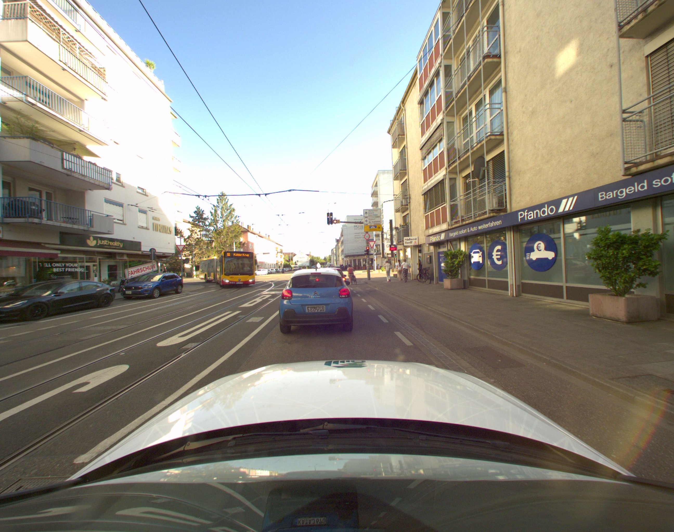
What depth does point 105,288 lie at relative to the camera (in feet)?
41.8

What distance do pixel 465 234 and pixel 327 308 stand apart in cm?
839

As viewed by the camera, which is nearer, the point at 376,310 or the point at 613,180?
the point at 613,180

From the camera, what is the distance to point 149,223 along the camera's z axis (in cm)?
2127

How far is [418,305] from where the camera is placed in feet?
29.6

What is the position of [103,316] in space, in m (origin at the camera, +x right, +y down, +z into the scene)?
(-9.02, 1.94, 9.55)

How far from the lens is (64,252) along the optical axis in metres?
15.0

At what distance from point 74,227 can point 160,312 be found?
9.25m

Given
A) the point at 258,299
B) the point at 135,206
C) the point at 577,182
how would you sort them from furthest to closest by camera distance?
the point at 135,206
the point at 258,299
the point at 577,182

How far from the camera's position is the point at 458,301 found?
28.6 feet

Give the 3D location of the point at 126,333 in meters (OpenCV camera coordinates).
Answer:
(-5.43, 1.72, 6.38)

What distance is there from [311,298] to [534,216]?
6.90m

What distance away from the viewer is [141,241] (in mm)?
20227

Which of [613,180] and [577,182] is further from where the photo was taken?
[577,182]

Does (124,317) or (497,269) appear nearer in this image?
(124,317)

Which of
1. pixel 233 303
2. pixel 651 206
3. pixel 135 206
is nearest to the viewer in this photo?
pixel 651 206

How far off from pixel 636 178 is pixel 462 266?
7598 mm

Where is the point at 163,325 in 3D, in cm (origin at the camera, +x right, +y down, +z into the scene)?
(-504, 170, 712)

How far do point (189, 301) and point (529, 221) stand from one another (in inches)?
587

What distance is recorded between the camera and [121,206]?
1847cm

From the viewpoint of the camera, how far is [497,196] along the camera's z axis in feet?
30.7

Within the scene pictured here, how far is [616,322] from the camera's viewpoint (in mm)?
5020

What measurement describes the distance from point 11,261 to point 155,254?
6.91 metres
